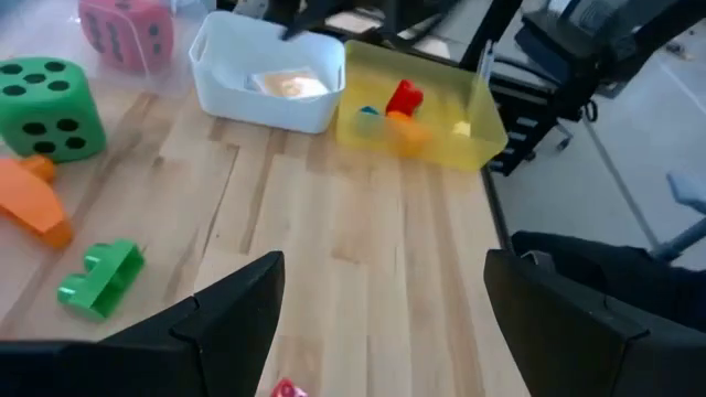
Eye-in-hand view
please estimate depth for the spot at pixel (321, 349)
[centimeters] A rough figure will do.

34

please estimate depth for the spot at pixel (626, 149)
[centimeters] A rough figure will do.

256

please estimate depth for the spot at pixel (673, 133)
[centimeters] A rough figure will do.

289

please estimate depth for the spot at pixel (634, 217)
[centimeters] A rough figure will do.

213

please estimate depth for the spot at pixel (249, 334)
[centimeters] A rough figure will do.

8

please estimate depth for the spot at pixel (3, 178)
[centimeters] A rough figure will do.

32

